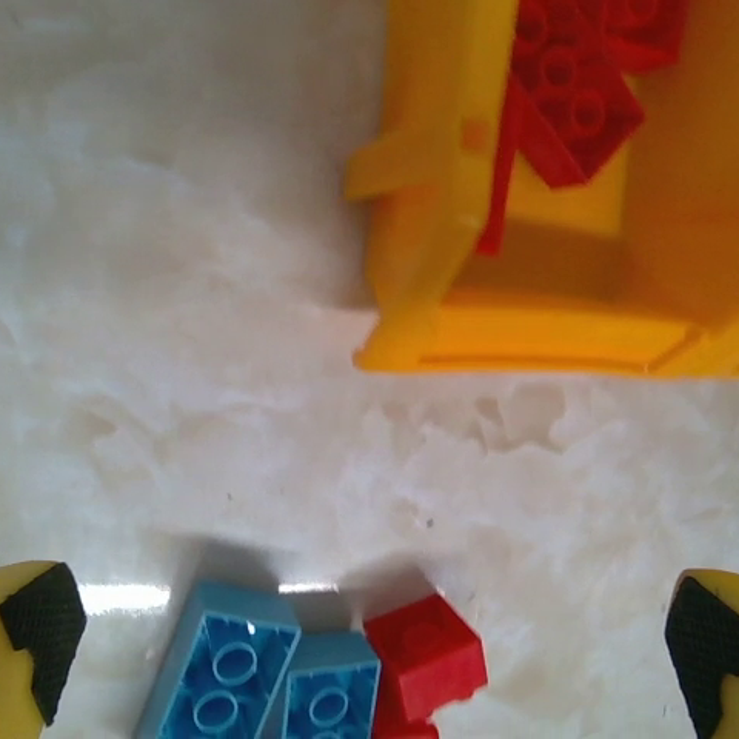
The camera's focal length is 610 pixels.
In this photo, which way should my eyes move to go from the blue plastic brick at (x=234, y=639) to the small red plastic brick at (x=433, y=665), right or left?
right
Were this image turned on its side counterclockwise, would the small red plastic brick at (x=433, y=665) be shown above or below the blue plastic brick at (x=234, y=639)?
above
